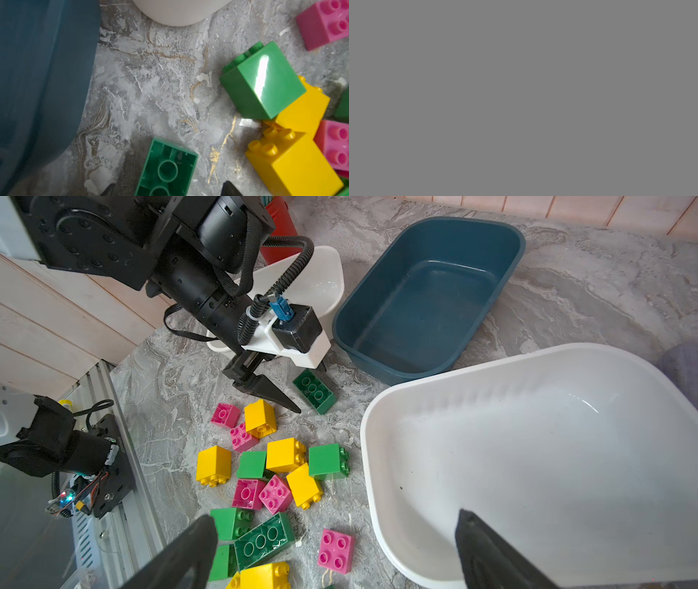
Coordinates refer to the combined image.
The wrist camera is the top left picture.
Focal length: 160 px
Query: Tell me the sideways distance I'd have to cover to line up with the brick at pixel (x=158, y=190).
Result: About 6 millimetres to the left.
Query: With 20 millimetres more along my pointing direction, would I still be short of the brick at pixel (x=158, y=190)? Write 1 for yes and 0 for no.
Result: 0
